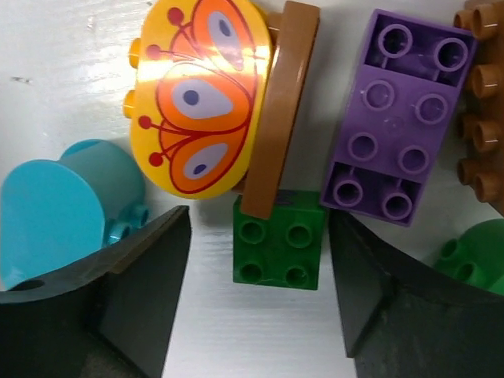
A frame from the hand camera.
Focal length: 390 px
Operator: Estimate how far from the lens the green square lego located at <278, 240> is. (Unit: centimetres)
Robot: In camera coordinates, the green square lego located at <278, 240> has a depth of 13.5cm.
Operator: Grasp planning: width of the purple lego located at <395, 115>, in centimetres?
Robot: Side to side, the width of the purple lego located at <395, 115> is about 3.1cm.
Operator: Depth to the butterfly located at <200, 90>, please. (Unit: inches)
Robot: From the viewpoint of this photo, the butterfly located at <200, 90> is 4.5in away.
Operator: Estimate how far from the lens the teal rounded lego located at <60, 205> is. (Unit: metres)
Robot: The camera sees the teal rounded lego located at <60, 205> at a depth of 0.129m.
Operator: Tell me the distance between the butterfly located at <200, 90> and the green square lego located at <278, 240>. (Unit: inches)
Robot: Measured in 3D, the distance from the butterfly located at <200, 90> to the green square lego located at <278, 240> is 2.2in.
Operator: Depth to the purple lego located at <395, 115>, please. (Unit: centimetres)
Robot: The camera sees the purple lego located at <395, 115> at a depth of 12.0cm.
